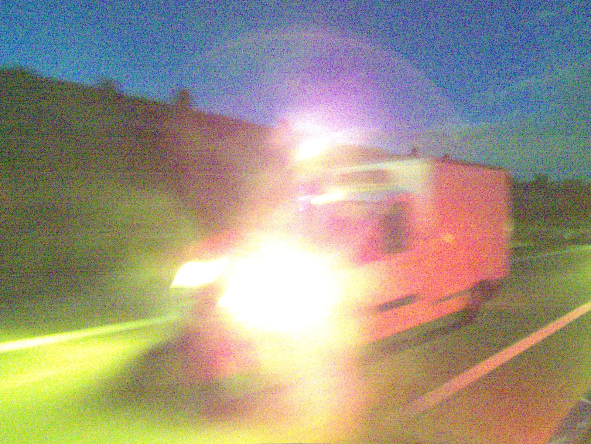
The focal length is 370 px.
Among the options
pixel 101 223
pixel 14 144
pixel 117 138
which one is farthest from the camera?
pixel 117 138

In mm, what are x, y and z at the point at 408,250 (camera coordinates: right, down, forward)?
(1228, 296, 3977)

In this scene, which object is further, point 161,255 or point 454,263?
point 161,255

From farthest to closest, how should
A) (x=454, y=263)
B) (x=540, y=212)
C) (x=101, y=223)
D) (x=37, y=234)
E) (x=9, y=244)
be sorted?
(x=540, y=212)
(x=101, y=223)
(x=37, y=234)
(x=9, y=244)
(x=454, y=263)

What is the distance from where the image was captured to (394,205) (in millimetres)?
4254

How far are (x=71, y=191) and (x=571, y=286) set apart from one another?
1581 centimetres

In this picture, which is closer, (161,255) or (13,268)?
(13,268)

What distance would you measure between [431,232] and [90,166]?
1513 centimetres

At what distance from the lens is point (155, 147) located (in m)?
19.8

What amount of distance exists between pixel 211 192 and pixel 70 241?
732 cm

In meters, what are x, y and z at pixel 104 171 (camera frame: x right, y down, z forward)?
(-8.19, -2.08, 15.78)

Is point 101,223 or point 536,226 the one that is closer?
point 101,223

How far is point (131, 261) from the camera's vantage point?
1129 cm

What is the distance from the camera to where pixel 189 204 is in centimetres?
1644

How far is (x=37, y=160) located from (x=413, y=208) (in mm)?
15555

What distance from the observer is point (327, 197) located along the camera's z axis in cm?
561

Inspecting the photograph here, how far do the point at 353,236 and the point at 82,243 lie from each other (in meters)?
10.9

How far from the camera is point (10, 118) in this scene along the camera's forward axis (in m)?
16.2

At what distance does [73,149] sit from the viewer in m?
15.9

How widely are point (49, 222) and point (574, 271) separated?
651 inches

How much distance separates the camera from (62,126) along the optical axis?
17489 millimetres

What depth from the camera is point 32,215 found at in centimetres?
1204

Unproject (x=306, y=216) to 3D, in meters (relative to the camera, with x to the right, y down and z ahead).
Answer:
(0.17, -0.08, 5.37)
